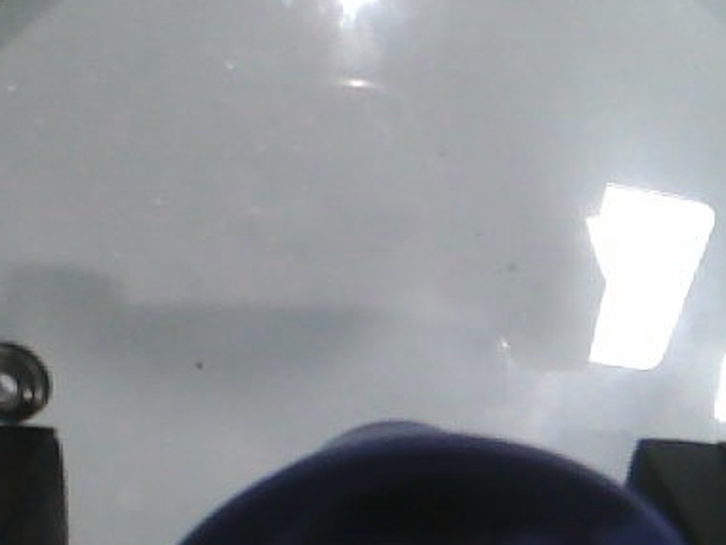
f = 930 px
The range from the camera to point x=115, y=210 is 133 millimeters.
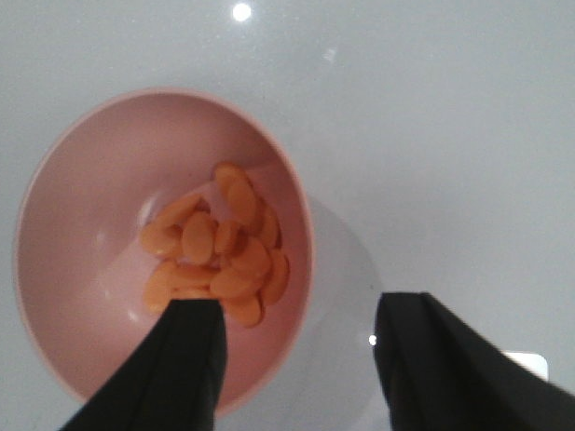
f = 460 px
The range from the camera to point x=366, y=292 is 227 millimeters.
